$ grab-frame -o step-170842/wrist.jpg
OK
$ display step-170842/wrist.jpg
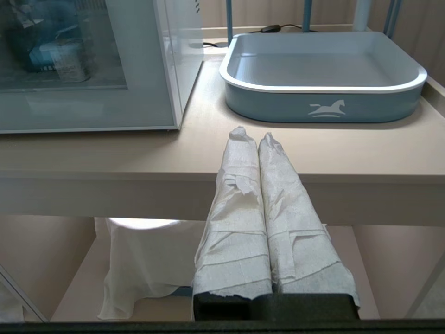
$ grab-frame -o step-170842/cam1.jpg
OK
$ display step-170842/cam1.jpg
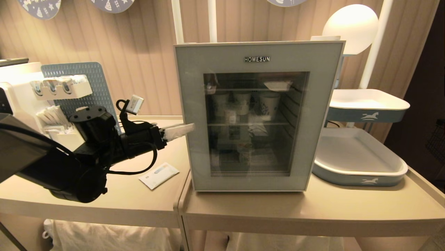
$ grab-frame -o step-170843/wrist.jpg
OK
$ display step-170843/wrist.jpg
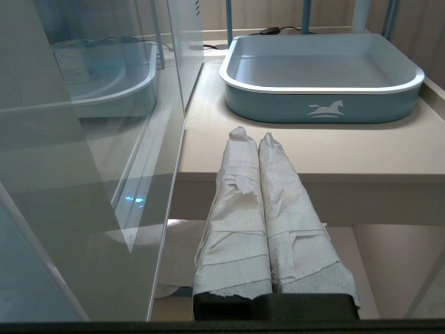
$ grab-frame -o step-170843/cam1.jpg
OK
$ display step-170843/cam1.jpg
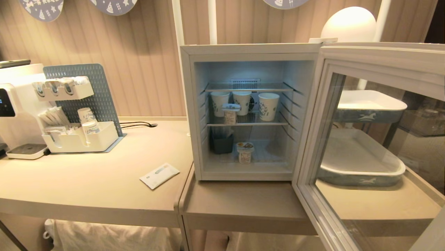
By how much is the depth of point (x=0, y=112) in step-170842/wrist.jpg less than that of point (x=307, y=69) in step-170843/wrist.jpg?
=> 221 millimetres
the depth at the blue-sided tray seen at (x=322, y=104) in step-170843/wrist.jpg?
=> ~473 millimetres
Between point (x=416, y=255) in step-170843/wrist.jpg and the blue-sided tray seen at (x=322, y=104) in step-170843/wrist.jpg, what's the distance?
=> ~361 millimetres
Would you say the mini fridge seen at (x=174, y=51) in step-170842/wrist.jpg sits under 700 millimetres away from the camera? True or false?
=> true
